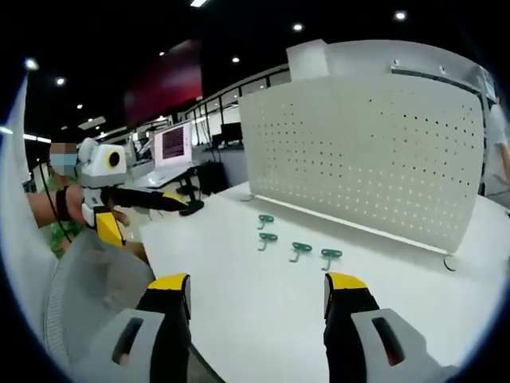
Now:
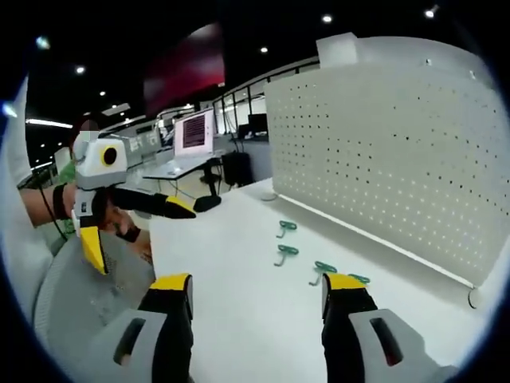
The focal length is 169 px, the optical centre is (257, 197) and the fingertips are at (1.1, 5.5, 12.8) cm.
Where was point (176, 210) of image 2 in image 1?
[173, 203]
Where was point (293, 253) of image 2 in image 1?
[273, 239]
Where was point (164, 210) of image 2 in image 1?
[162, 204]
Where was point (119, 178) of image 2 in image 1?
[121, 179]
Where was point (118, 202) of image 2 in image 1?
[119, 200]
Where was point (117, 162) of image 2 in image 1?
[119, 165]
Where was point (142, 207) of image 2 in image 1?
[142, 204]
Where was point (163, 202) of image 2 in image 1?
[160, 198]
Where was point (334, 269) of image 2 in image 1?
[310, 248]
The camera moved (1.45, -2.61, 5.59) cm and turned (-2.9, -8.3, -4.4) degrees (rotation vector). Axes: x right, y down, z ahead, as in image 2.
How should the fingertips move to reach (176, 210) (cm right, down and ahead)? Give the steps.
Same point in image 1: (173, 203)
Lens distortion: small
Without the rotation = (173, 203) rotated by (2.9, 8.3, 4.4) degrees = (202, 189)
Shift in x = 202 − 176 = 26 px
Pixels from centre = 202 − 257 = -55 px
Depth = (focal length × move right − pixels from centre × move ahead) / shift = (169 × 1.45 − (-55) × 5.59) / 26 = (245.05 − (-307.45)) / 26 = 552.5 / 26 = 21.2 cm
Right of the camera ≈ -11.1 cm
Down from the camera ≈ 1.7 cm
Offset = (right, down, depth) − fingertips = (-11.1, 1.7, 21.2) − (1.1, 5.5, 12.8) = (-12.2, -3.8, 8.4) cm
Would the fingertips close on that exact spot? no
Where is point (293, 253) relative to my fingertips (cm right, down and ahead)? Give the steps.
Same point in image 1: (273, 239)
Lens distortion: too large to triangulate
Estimated depth ≈ 31.5 cm
Right of the camera ≈ 7.1 cm
Down from the camera ≈ 10.9 cm
Offset = (right, down, depth) − fingertips = (7.1, 10.9, 31.5) − (1.1, 5.5, 12.8) = (6.0, 5.4, 18.7) cm
Would the fingertips close on that exact spot? no
